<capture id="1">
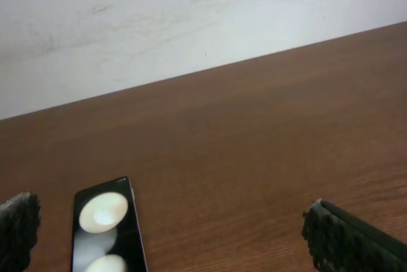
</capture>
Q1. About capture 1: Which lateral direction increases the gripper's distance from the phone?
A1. right

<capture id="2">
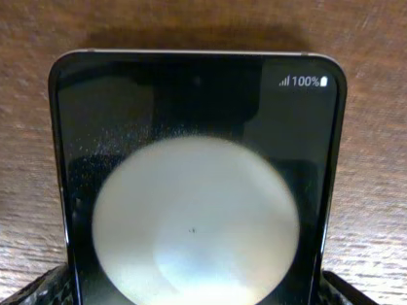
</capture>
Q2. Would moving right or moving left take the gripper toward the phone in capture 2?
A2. left

